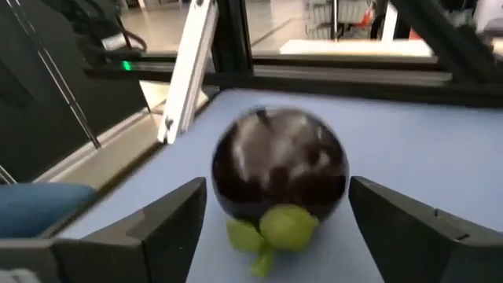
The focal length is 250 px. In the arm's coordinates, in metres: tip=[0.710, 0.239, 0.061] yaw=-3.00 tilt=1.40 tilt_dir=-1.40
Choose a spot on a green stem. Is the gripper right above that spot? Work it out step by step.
Green stem: at (288, 227)
Where the gripper would land: (277, 185)
Error right in the picture ≈ 0.002 m
Error up in the picture ≈ -0.022 m
Picture right, in the arm's axes = (cos(yaw), sin(yaw)) = (cos(-3.00), sin(-3.00)) = (-0.990, -0.141)
Picture up, in the arm's axes = (-sin(yaw), cos(yaw)) = (0.141, -0.990)
Move = error right × picture right + error up × picture up = 0.002 × (-0.990, -0.141) + (-0.022) × (0.141, -0.990) = (-0.005, 0.021) m
Target = tip + move = (0.710, 0.239) + (-0.005, 0.021) = (0.705, 0.260) m
Length of the move = √((-0.005)² + 0.021²) = 0.022 m
Lined up (within 0.02 m)? 0.022 ≥ 0.02, so no
